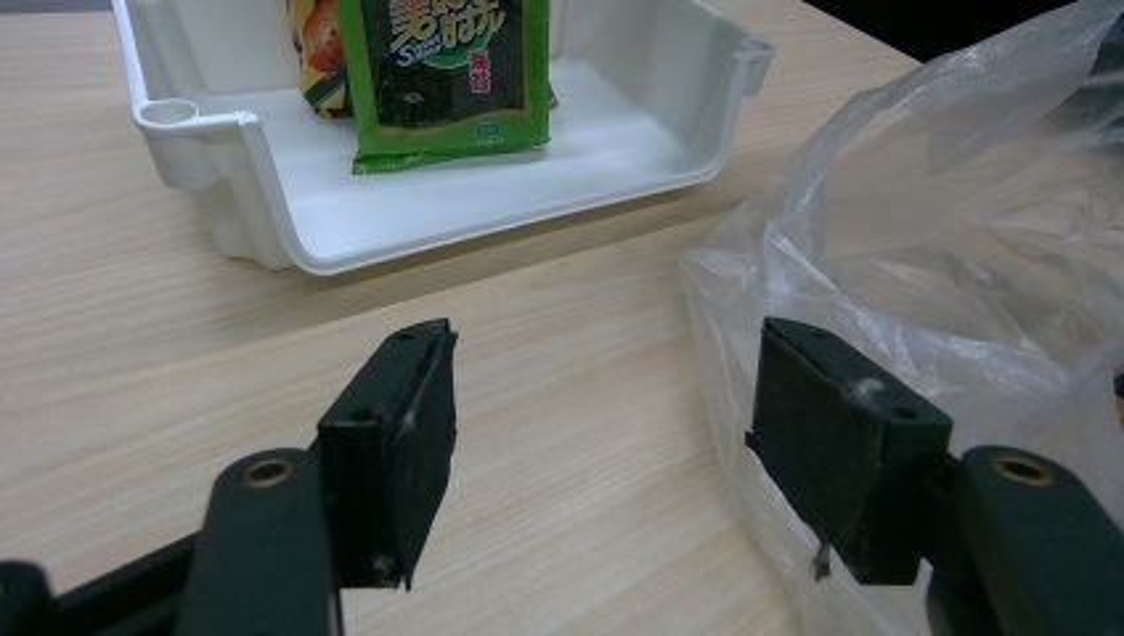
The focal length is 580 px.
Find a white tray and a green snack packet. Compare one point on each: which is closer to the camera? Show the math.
White tray: at (658, 64), depth ≈ 37.1 cm
Green snack packet: at (446, 56), depth ≈ 29.1 cm
Depths: 29.1 < 37.1
Closer to the camera: green snack packet
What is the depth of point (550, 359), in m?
0.243
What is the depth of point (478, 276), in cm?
27.0
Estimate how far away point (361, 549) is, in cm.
7.2
